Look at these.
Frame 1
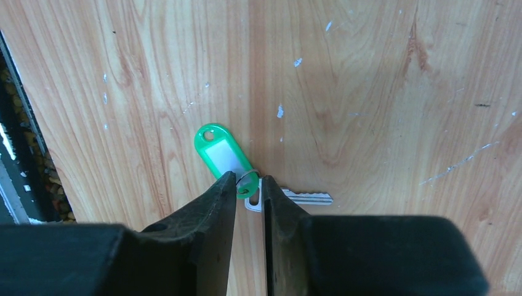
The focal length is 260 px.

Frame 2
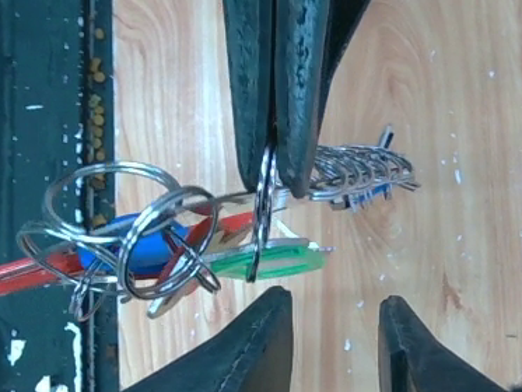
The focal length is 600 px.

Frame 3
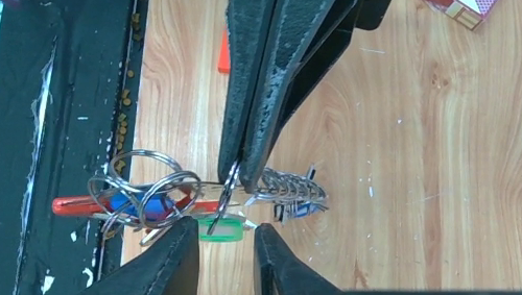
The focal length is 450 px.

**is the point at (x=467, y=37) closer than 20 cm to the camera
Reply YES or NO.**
NO

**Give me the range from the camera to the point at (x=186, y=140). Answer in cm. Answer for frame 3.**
40

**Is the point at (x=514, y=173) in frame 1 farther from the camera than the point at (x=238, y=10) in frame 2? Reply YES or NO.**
YES

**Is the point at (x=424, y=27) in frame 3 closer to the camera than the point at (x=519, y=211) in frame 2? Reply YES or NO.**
NO

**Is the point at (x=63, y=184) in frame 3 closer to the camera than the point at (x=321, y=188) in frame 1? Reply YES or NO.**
NO

